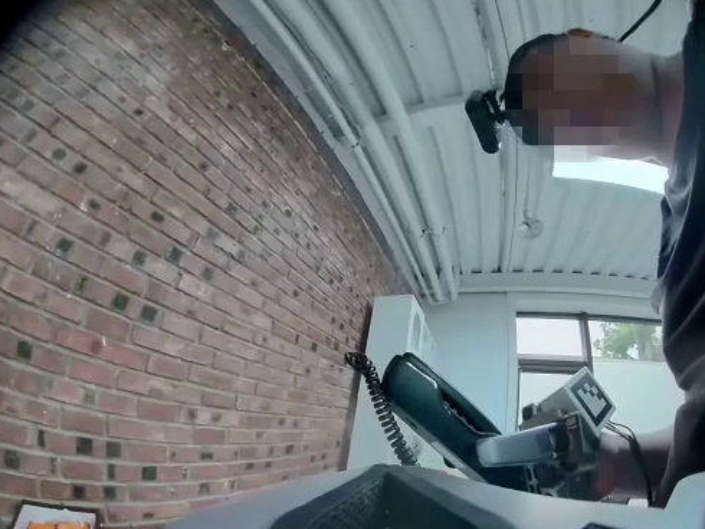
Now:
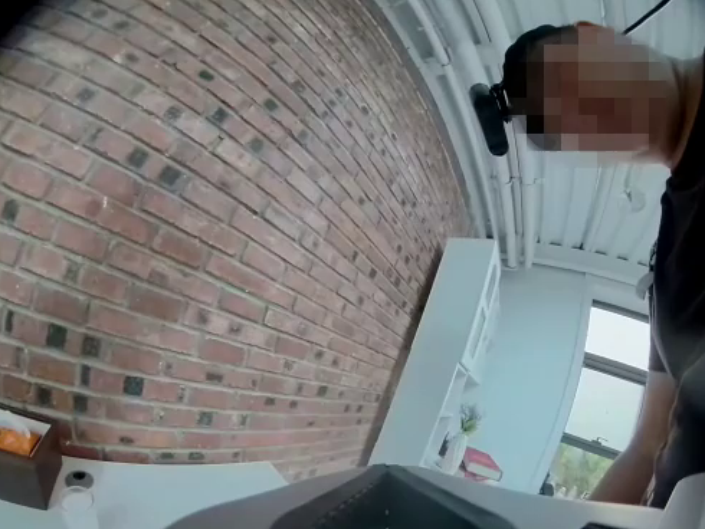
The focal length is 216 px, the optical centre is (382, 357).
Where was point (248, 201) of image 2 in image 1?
[210, 322]
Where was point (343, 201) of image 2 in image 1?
[281, 299]
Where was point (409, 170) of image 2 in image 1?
[332, 252]
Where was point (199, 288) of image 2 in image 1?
[186, 394]
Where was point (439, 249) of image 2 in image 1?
[369, 307]
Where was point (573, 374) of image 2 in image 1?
[511, 380]
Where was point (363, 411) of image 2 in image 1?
[327, 458]
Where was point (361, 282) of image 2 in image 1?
[306, 356]
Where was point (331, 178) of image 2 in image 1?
[269, 284]
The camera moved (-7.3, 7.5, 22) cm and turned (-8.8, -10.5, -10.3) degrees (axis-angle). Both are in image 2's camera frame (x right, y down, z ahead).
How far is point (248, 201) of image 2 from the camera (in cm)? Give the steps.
In image 1: (210, 322)
Lens distortion: too large to triangulate
Estimated depth ≈ 38.3 cm
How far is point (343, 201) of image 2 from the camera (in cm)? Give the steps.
In image 1: (281, 299)
Lens distortion: too large to triangulate
Estimated depth ≈ 58.6 cm
